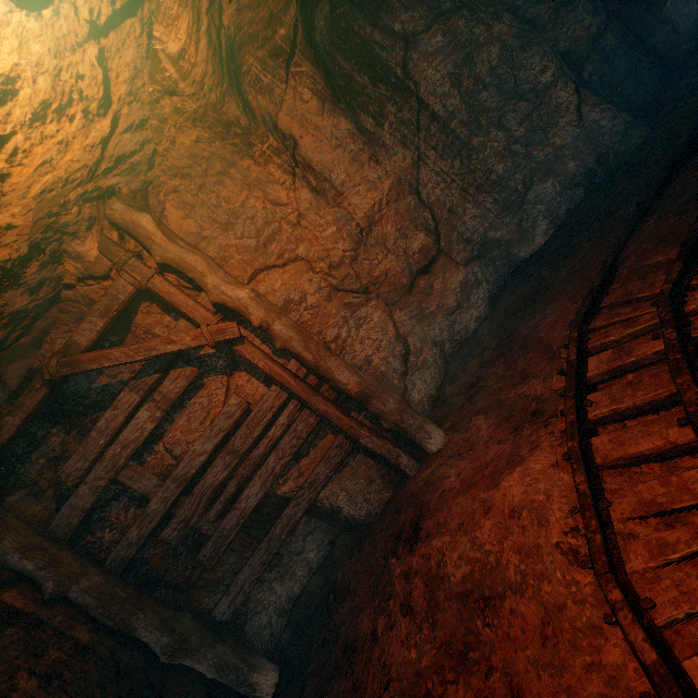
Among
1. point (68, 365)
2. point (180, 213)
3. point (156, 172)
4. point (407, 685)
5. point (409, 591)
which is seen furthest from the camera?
point (180, 213)

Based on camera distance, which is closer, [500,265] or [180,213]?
[180,213]

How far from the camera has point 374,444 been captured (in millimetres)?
4188

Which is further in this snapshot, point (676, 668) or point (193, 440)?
point (193, 440)

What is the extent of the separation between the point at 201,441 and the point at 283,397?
3.44 ft

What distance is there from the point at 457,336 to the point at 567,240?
78.2 inches

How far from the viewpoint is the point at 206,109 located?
3.52 metres

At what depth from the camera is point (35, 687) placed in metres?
3.02

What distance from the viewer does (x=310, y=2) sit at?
3.99m

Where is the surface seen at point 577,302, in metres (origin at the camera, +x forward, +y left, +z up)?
(3.63, -2.38, 0.48)

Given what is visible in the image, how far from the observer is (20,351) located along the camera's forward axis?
398 cm

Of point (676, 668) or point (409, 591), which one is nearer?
point (676, 668)

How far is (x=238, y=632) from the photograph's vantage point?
14.9 ft

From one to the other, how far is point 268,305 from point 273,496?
7.92 feet

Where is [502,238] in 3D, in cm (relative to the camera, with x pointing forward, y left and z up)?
(553, -243, 175)

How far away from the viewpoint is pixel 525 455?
9.59 feet

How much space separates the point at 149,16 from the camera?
107 inches

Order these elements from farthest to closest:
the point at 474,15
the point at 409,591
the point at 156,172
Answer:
the point at 474,15 → the point at 156,172 → the point at 409,591

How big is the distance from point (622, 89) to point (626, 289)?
463 cm

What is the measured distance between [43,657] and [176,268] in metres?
3.90

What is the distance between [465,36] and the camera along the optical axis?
495 centimetres

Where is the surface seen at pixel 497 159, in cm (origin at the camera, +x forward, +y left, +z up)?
(532, -227, 289)

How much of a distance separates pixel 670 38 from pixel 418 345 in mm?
5540
